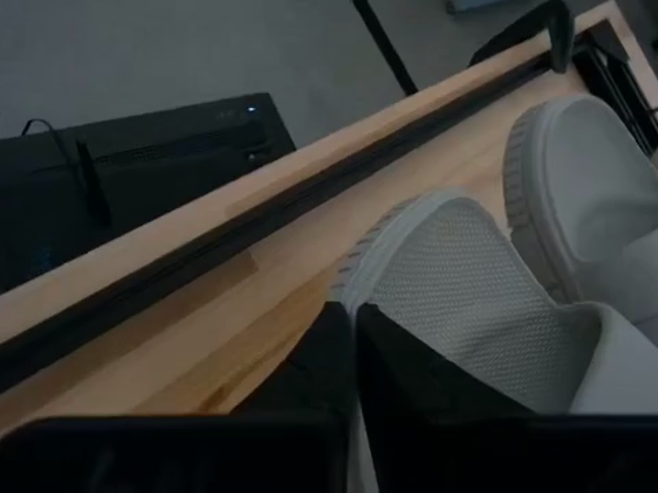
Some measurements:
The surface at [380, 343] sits 3.2 in from the camera.
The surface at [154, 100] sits 45.6 in from the camera.
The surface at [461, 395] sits 2.5 in from the camera.
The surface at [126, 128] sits 23.5 in from the camera.
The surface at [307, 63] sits 56.4 in from the camera.
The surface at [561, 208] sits 5.9 in from the camera.
